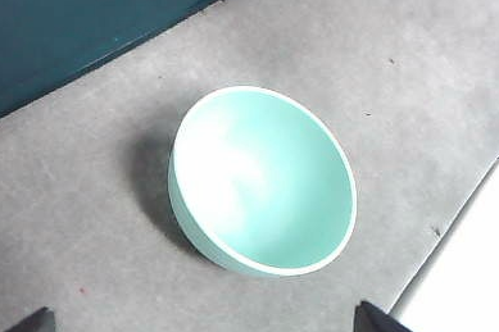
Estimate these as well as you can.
Input: Figure out the distance from the fingertips to the bowl near (x=264, y=182). Measure in mm. No need to be exact. Format: JSON
Output: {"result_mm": 286}
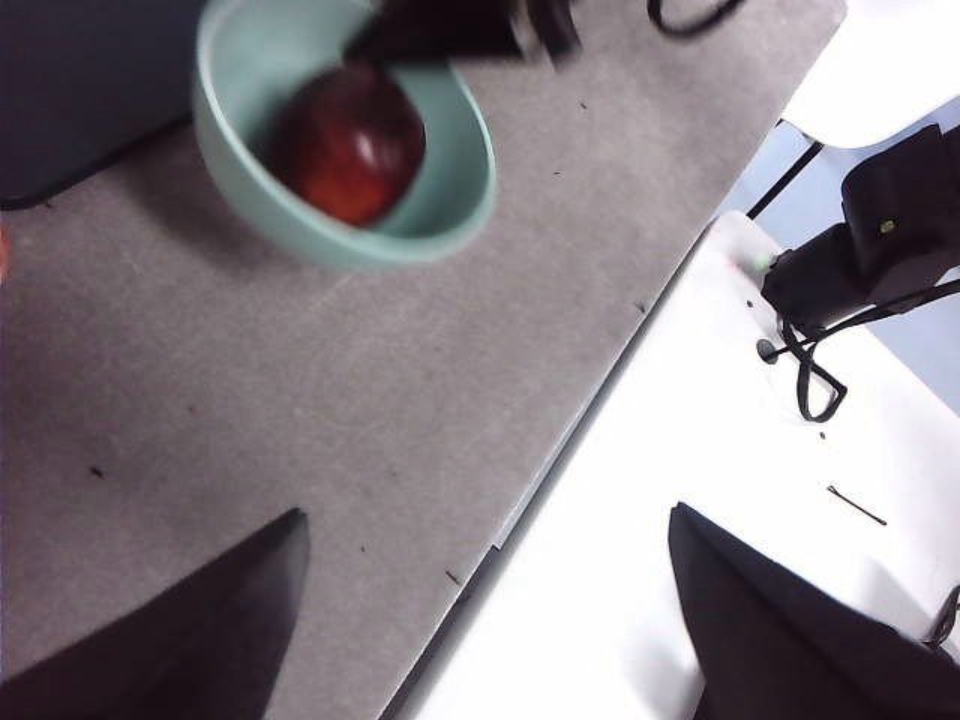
Input: Figure out the distance from the fingertips to the bowl near (x=450, y=225). Measure in mm. No need to be exact. Format: JSON
Output: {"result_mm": 202}
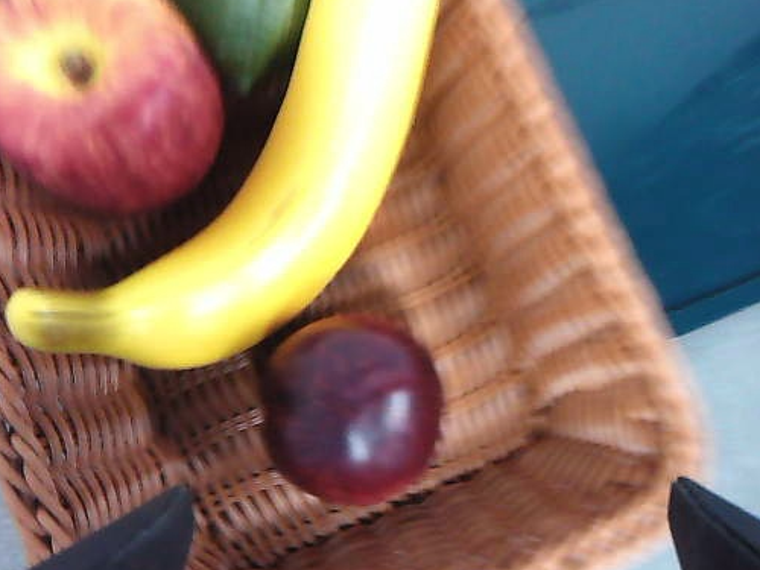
Input: Figure out the distance from the fingertips to the banana near (x=278, y=198). Measure in mm. No need to be exact. Format: JSON
Output: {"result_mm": 132}
